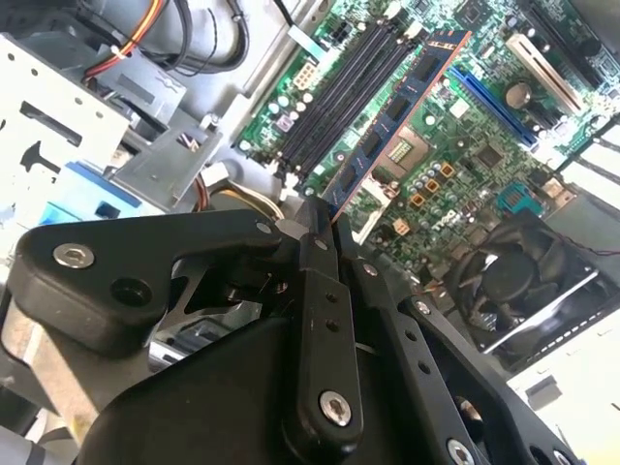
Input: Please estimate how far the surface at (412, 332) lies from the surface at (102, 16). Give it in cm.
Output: Around 34 centimetres.
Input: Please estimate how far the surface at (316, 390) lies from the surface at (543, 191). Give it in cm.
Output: Around 34 centimetres.
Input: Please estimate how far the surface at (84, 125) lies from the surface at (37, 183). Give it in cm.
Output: Around 5 centimetres.
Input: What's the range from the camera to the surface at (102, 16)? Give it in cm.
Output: The depth is 29 centimetres.
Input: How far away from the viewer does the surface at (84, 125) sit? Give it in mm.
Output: Looks like 183 millimetres.
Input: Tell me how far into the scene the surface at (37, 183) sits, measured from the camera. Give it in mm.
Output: The surface at (37, 183) sits about 199 millimetres away.
